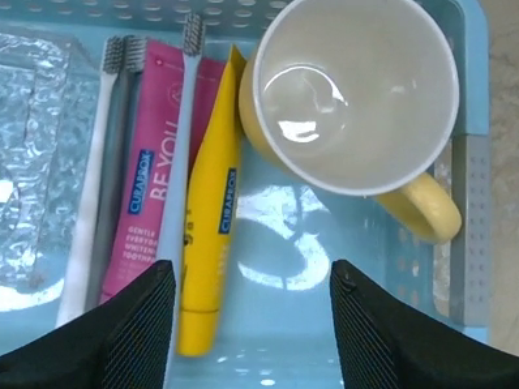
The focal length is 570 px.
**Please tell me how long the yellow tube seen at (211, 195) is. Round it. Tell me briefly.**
Maybe 14 cm.

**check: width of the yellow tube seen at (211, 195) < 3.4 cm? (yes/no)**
Yes.

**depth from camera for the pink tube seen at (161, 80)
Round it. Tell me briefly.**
About 29 cm from the camera.

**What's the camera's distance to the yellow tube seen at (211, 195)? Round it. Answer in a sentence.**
That's 27 cm.

